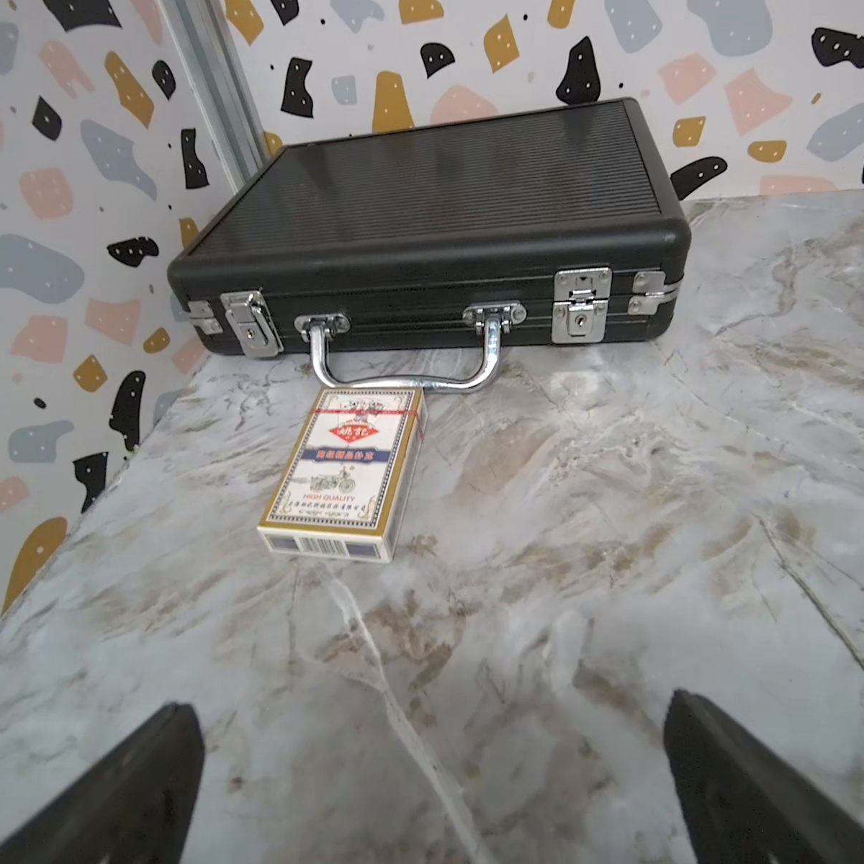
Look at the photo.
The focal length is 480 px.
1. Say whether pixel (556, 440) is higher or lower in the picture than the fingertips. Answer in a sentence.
In the picture, pixel (556, 440) appears higher than the fingertips.
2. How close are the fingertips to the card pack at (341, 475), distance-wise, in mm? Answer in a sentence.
The gap from the gripper tips to the card pack at (341, 475) is around 141mm.
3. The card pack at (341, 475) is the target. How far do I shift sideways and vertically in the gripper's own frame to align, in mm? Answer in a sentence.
Aligning the claw with the card pack at (341, 475) in the tool frame takes 43mm left and 23mm down.
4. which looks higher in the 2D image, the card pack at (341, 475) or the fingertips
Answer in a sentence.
In the 2D image, the card pack at (341, 475) appears higher than the fingertips.
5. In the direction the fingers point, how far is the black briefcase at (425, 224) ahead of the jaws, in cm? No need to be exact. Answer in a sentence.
Along the gripper's pointing direction, the black briefcase at (425, 224) lies ahead of the fingertips by 24cm.
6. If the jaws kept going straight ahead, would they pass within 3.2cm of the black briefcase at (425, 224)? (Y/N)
N
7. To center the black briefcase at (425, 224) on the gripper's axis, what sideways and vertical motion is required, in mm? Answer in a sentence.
The alignment correction needed for the black briefcase at (425, 224) in the gripper's frame is 5mm left and 70mm up.
